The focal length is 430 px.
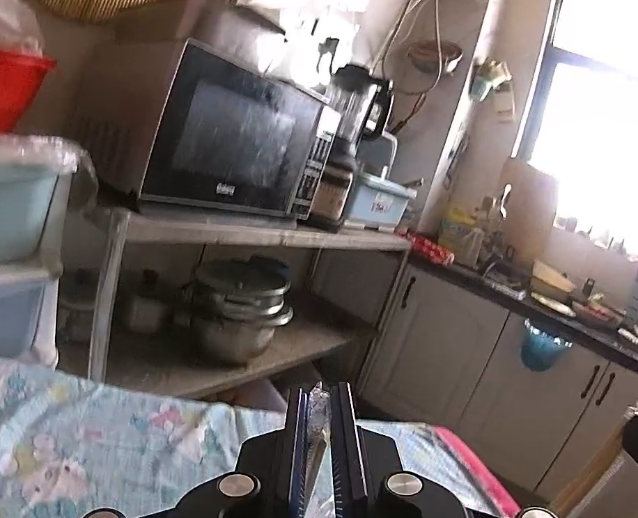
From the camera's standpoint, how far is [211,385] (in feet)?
2.884

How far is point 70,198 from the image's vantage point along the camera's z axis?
57.8 cm

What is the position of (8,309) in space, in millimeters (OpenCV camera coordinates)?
(-441, 60, 492)

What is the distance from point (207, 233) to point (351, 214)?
63.2cm

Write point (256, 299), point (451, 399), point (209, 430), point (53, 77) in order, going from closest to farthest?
point (209, 430) < point (53, 77) < point (256, 299) < point (451, 399)

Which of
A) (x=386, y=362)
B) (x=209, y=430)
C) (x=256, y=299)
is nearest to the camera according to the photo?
(x=209, y=430)

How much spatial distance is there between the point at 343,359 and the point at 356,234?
0.639 m

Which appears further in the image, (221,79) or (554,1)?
(554,1)

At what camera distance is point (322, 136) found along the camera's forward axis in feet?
3.124

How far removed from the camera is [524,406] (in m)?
1.338

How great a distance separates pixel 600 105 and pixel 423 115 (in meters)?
0.975

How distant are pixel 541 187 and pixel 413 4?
100.6cm

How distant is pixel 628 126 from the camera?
165.8 centimetres

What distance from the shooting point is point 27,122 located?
0.688 m

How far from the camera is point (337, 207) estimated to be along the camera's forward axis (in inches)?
42.55

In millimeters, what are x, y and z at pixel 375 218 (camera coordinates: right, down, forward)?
(185, -135, 1398)

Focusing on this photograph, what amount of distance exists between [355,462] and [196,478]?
424mm

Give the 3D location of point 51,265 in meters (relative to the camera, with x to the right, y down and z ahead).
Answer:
(-0.398, 0.001, 0.555)

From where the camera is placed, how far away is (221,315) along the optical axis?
0.928 metres

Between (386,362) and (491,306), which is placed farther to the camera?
(386,362)

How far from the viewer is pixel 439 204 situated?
1.965 m

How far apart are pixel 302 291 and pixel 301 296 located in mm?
69

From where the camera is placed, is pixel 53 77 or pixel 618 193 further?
pixel 618 193
